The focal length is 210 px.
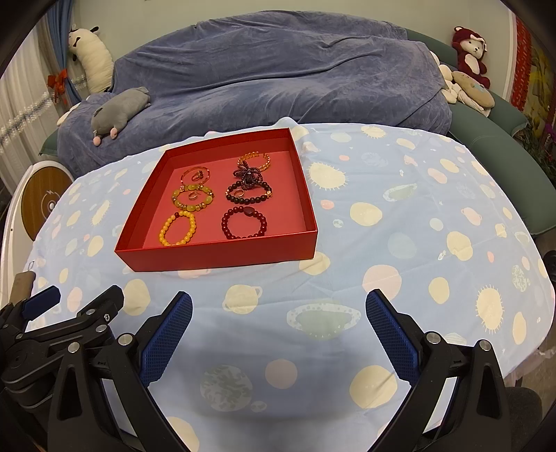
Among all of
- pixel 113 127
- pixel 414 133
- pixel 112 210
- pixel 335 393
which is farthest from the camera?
pixel 113 127

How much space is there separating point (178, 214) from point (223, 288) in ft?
0.483

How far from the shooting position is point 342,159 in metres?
0.366

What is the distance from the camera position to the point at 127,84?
3.185ft

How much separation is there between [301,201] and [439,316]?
0.231 metres

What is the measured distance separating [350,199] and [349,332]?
187 mm

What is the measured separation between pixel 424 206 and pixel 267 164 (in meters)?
0.268

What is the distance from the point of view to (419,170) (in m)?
0.336

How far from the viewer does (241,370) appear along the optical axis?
0.173 meters

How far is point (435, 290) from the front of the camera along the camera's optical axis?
20.0 cm

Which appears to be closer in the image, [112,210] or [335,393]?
[335,393]

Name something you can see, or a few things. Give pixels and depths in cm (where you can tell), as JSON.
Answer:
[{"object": "orange bead bracelet", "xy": [177, 227]}, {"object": "dark red bead bracelet", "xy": [244, 222]}, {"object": "red tray", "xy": [215, 258], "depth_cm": 22.5}]

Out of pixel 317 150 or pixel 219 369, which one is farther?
pixel 317 150

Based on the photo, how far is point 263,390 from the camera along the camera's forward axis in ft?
0.523

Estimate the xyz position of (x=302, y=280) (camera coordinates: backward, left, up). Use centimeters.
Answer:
(-22.6, -2.4, -5.0)

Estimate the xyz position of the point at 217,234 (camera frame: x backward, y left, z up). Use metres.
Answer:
(-0.275, 0.081, -0.001)

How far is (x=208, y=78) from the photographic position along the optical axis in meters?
0.970

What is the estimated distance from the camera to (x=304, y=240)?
21.2 centimetres
